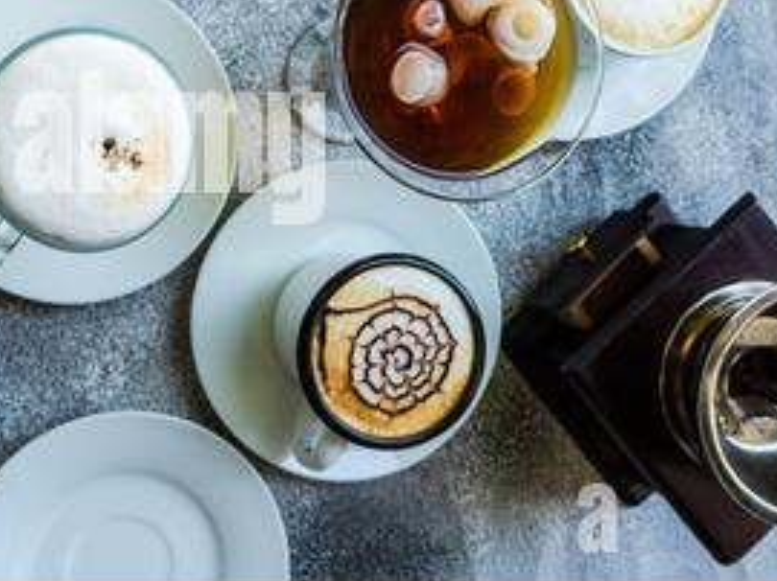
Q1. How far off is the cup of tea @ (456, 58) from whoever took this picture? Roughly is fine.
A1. Roughly 75 cm.

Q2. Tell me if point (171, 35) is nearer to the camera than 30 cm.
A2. No.

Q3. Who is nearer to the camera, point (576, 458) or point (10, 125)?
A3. Point (10, 125).

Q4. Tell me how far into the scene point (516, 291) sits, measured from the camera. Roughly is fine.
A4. Roughly 83 cm.

